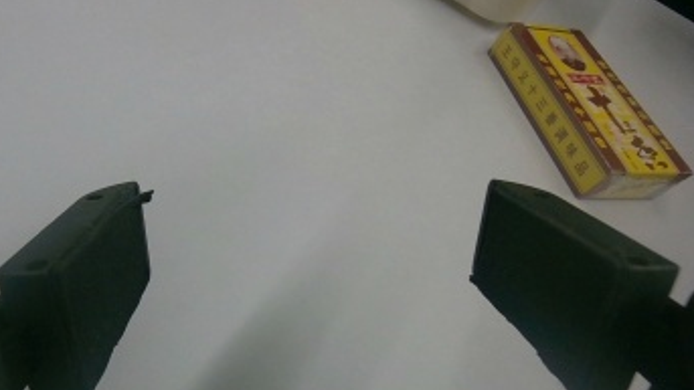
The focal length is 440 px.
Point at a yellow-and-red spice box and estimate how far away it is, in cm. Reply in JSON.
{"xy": [618, 158], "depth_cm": 22.2}
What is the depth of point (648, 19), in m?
0.392
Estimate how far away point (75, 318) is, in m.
0.069
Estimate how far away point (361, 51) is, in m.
0.256
